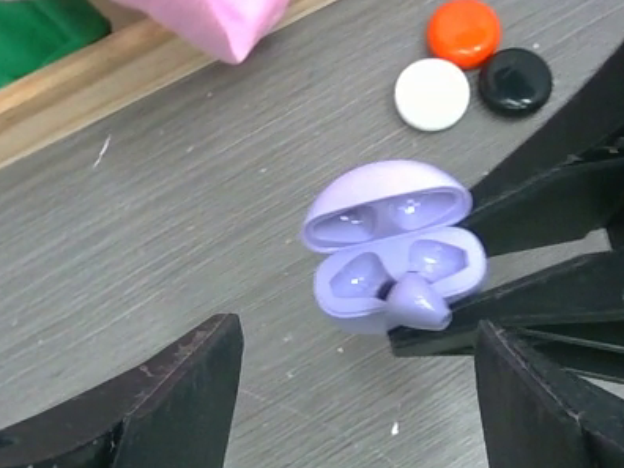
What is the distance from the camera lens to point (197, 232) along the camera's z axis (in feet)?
1.36

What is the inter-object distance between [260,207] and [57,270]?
0.14m

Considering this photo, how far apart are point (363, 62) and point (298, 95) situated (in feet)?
0.17

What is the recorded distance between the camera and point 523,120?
0.41m

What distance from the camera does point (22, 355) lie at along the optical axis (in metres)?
0.40

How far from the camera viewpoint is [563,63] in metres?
0.42

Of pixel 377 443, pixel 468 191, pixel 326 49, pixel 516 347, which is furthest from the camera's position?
pixel 326 49

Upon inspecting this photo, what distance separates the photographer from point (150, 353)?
39.3 centimetres

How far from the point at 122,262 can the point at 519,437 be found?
34.8cm

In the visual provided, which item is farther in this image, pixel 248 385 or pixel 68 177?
pixel 68 177

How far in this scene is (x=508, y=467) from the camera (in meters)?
0.11

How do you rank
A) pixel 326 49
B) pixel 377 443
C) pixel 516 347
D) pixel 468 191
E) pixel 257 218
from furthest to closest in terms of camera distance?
pixel 326 49 > pixel 257 218 > pixel 377 443 > pixel 468 191 > pixel 516 347

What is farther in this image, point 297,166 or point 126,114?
point 126,114

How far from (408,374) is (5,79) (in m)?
0.32

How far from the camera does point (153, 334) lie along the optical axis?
397 mm

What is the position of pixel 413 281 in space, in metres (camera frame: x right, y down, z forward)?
(0.026, 0.012, 0.157)

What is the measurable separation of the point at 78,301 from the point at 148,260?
5.2cm

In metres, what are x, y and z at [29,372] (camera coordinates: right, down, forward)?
(-0.178, 0.088, 0.400)

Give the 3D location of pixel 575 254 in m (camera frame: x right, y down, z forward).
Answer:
(0.167, 0.013, 0.377)

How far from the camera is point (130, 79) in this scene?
0.43 m

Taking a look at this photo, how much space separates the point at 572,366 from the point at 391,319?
59 millimetres

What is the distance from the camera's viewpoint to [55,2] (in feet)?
1.16

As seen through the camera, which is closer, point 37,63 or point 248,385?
point 248,385
